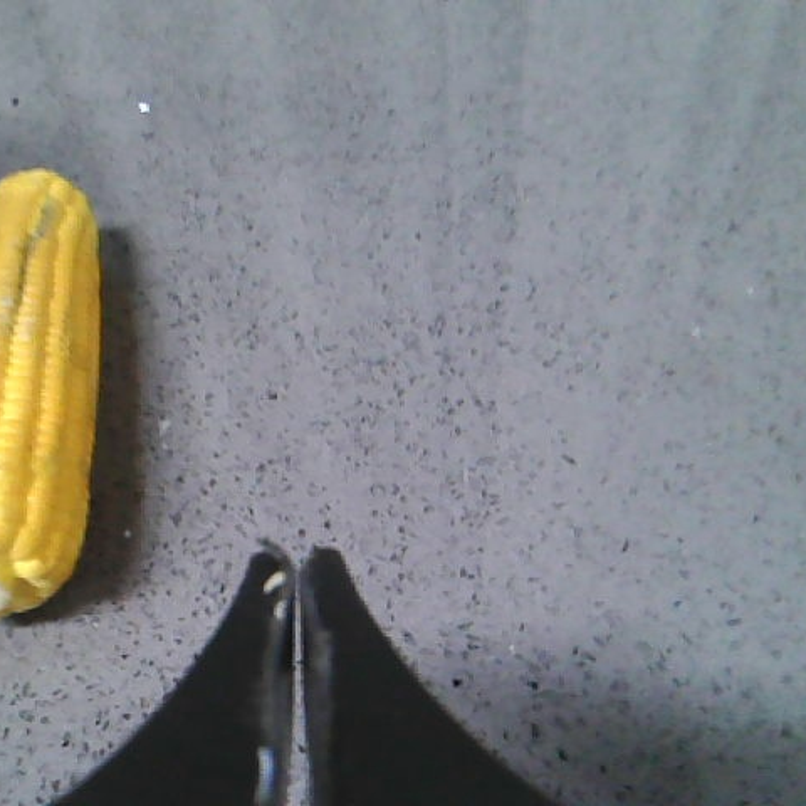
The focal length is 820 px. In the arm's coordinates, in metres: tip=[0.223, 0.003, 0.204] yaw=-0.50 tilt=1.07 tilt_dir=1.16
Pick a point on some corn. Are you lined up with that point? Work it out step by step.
Corn: pixel (0, 393)
Where the gripper would land if lowered vertically: (367, 786)
Offset right in the image ≈ -0.083 m
Offset up in the image ≈ 0.087 m
Image right, in the arm's axes = (cos(yaw), sin(yaw)) = (cos(-0.50), sin(-0.50)) = (0.878, -0.479)
Image up, in the arm's axes = (-sin(yaw), cos(yaw)) = (0.479, 0.878)
Move = offset right × image right + offset up × image up = -0.083 × (0.878, -0.479) + 0.087 × (0.479, 0.878) = (-0.031, 0.116) m
New position = tip + move = (0.223, 0.003) + (-0.031, 0.116) = (0.192, 0.119) m
Distance to move = √((-0.031)² + 0.116²) = 0.120 m
Lined up (within 0.02 m)? 0.120 ≥ 0.02, so no
